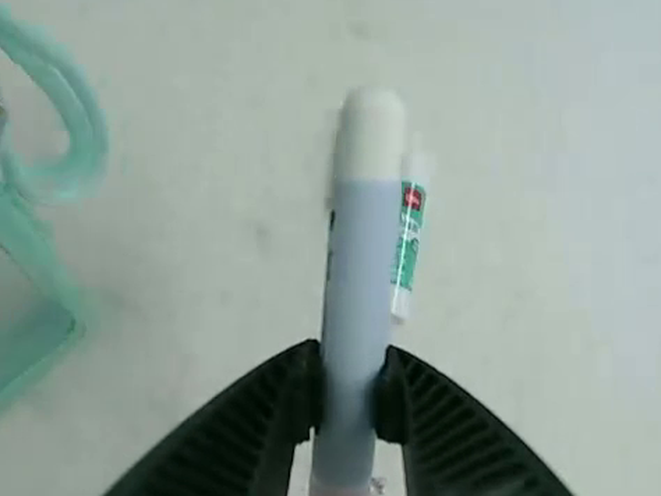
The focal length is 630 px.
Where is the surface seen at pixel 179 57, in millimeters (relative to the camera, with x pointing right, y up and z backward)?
(-68, 86, -295)

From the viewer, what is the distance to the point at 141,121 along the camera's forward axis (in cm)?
28.4

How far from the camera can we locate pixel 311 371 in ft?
0.416

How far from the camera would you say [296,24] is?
307mm

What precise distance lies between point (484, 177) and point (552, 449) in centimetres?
12.8

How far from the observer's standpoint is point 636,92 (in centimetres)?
32.3

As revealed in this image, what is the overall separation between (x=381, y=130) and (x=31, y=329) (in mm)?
189

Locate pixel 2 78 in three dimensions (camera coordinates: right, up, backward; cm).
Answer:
(-13.8, 7.1, -28.0)

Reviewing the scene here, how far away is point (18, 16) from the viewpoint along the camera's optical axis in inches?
11.40

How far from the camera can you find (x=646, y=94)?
324 mm

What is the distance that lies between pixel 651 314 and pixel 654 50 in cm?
14.7

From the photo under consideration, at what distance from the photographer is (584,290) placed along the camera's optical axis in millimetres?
287

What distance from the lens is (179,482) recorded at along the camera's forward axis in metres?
0.091

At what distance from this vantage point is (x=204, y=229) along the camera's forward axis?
27.4 centimetres

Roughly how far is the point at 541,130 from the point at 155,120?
0.184 metres

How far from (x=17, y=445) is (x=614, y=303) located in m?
0.257

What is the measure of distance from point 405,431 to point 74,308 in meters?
0.188

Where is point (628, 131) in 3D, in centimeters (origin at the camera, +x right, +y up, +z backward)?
(15.3, 6.0, -31.6)
